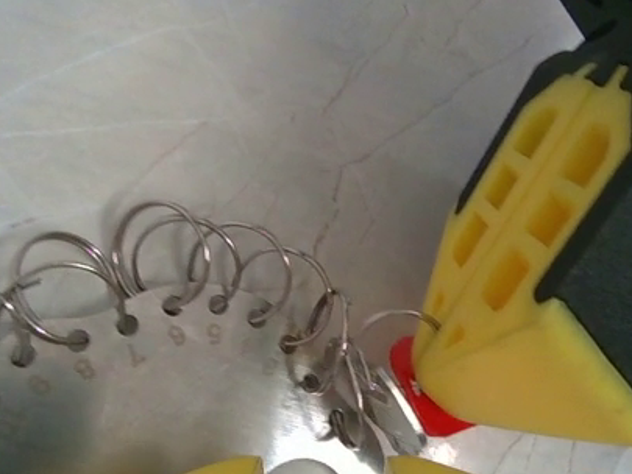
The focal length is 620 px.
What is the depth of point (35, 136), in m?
0.131
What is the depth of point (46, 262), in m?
0.124
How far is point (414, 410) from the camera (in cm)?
12.6
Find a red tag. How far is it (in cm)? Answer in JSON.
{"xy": [439, 423], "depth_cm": 12.7}
